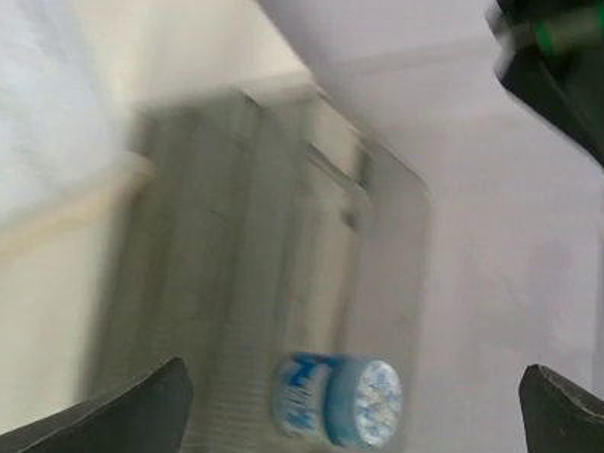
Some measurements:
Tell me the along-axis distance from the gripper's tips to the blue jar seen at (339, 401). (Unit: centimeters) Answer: 14.4
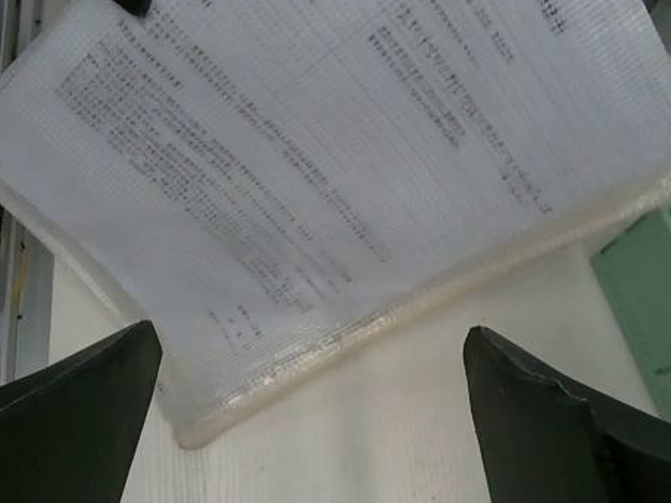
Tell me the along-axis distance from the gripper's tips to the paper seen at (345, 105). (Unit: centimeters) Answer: 14.4
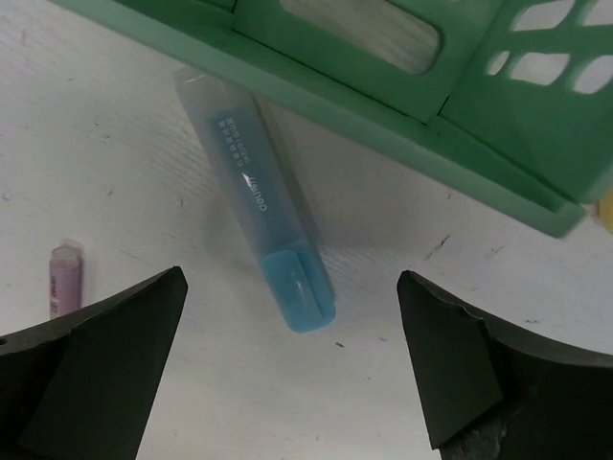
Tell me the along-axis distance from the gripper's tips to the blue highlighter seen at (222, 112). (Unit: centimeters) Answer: 3.4
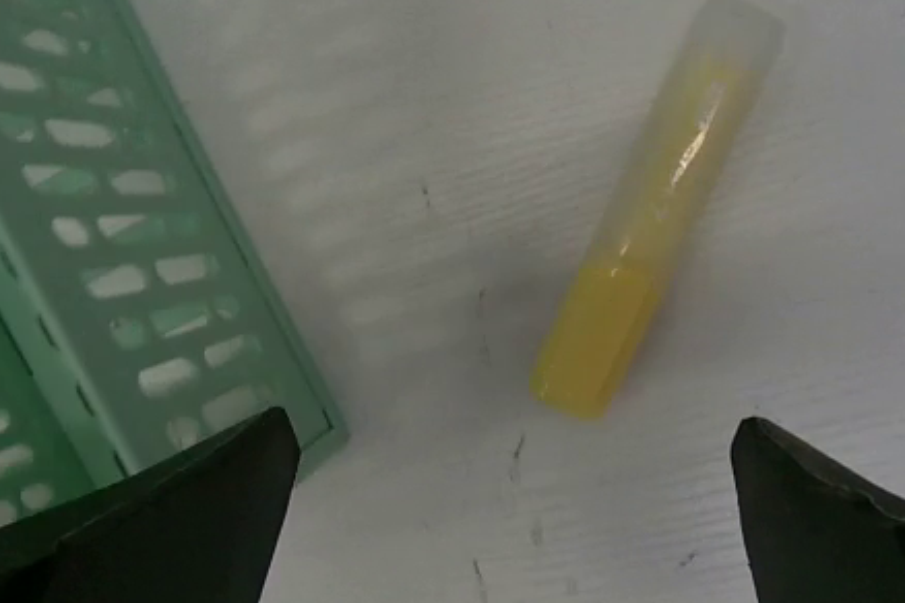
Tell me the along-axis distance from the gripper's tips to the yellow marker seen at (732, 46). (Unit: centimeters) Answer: 11.4
